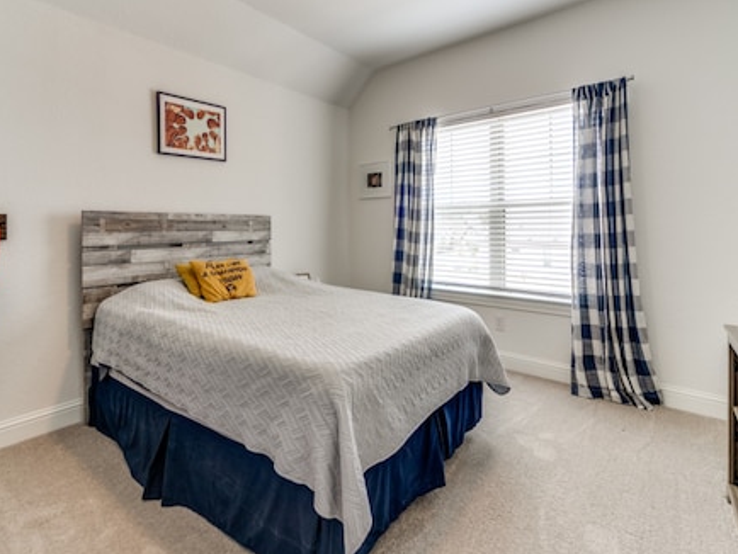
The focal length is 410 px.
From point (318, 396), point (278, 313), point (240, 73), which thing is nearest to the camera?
point (318, 396)

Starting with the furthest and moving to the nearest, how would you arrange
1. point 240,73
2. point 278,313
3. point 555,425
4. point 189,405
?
point 240,73, point 555,425, point 278,313, point 189,405

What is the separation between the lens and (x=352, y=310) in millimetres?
2326

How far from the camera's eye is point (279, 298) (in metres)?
2.69

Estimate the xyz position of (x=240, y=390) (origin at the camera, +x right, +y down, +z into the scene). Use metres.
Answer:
(-0.49, 0.41, 1.54)

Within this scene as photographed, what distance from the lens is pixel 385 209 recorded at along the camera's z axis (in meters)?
4.12

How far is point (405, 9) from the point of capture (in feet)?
9.41

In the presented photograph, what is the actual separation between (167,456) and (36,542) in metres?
0.51

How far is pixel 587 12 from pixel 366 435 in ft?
10.6

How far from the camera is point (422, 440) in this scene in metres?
1.93

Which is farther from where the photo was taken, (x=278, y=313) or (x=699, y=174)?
(x=699, y=174)

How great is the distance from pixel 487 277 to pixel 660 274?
1174mm

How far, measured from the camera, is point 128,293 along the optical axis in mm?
2411

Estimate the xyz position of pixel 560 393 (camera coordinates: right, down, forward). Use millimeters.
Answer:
(1327, 797, 3108)

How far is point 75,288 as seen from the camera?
7.92 ft

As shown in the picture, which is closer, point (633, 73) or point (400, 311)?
point (400, 311)

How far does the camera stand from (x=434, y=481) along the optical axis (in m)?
2.00

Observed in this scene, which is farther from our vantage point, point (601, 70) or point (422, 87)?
point (422, 87)

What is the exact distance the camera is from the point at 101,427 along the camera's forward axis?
2.40 m

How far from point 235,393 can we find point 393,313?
98 centimetres

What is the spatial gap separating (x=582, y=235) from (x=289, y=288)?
212 centimetres

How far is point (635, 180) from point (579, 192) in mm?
348

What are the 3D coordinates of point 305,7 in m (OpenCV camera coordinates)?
(-0.48, -1.98, 2.79)
